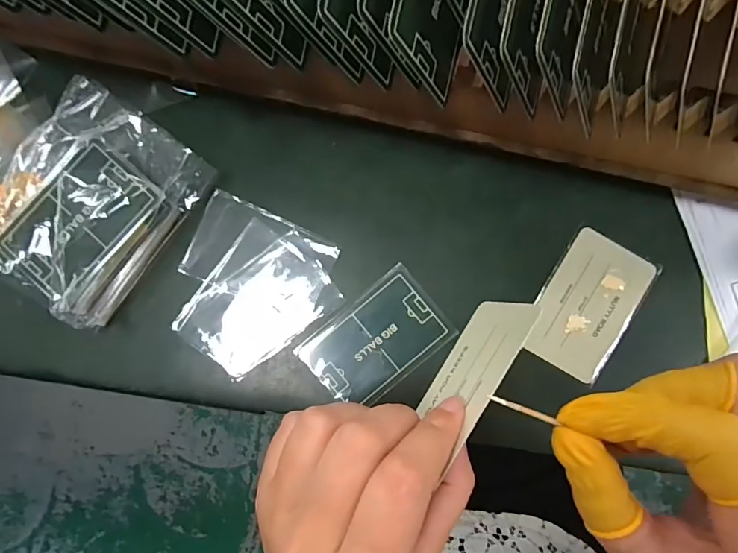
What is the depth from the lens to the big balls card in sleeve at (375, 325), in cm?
27.8
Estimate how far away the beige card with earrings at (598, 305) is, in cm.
27.3
